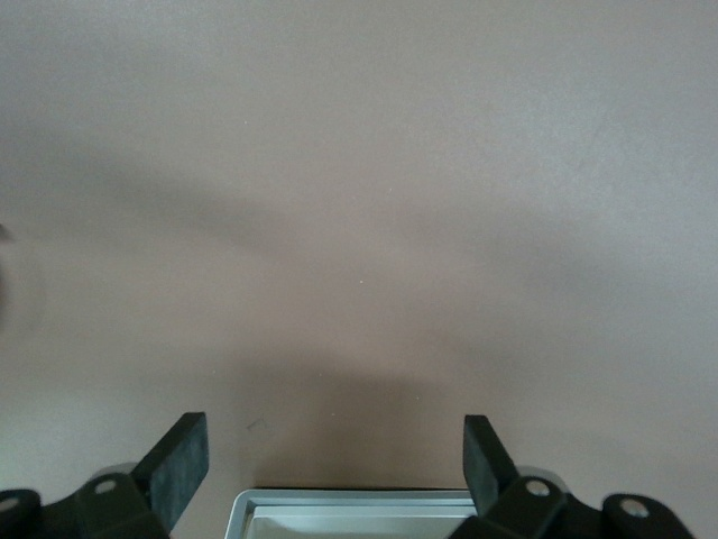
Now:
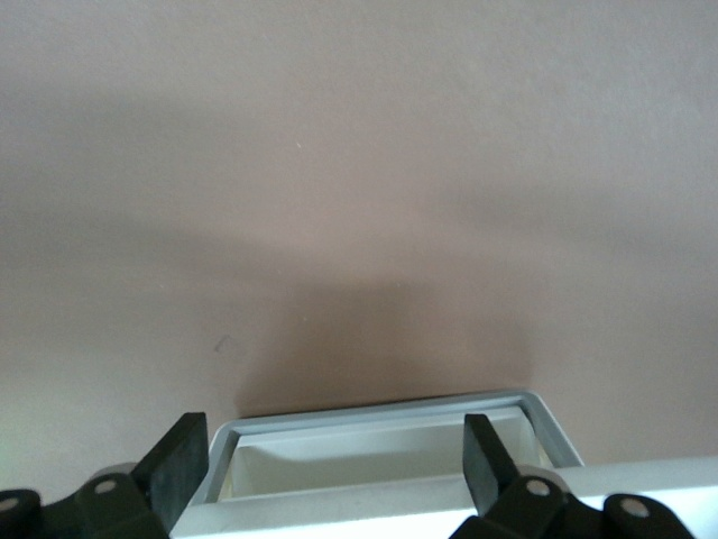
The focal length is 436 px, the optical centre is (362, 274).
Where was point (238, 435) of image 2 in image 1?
[255, 505]
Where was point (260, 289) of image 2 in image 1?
[300, 386]
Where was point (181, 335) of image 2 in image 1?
[221, 413]
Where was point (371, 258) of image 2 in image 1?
[399, 376]
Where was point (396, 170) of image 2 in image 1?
[434, 313]
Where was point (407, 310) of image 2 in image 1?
[419, 418]
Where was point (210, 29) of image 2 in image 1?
[309, 188]
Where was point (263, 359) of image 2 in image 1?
[288, 442]
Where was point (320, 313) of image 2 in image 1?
[346, 412]
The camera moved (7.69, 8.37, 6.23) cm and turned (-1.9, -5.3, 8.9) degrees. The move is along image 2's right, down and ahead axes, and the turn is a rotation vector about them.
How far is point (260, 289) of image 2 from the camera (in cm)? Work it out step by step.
Same point in image 1: (300, 386)
Lens distortion: small
With the camera's turn undone = (300, 386) rotated by (1.9, 5.3, -8.9) degrees = (358, 375)
Parallax in x = 358 − 260 = 98 px
Pixels from centre = 358 − 362 = -4 px
Depth = (focal length × move right − pixels from centre × move ahead) ÷ parallax = (436 × 7.69 − (-4) × 6.23) ÷ 98 = (3352.84 − (-24.92)) ÷ 98 = 3377.76 ÷ 98 = 34.5 cm
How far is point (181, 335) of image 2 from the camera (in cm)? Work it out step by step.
Same point in image 1: (221, 413)
Lens distortion: small
With the camera's turn undone = (221, 413) rotated by (1.9, 5.3, -8.9) degrees = (287, 411)
Parallax in x = 287 − 181 = 106 px
Pixels from centre = 287 − 362 = -75 px
Depth = (focal length × move right − pixels from centre × move ahead) ÷ parallax = (436 × 7.69 − (-75) × 6.23) ÷ 106 = (3352.84 − (-467.25)) ÷ 106 = 3820.09 ÷ 106 = 36.0 cm
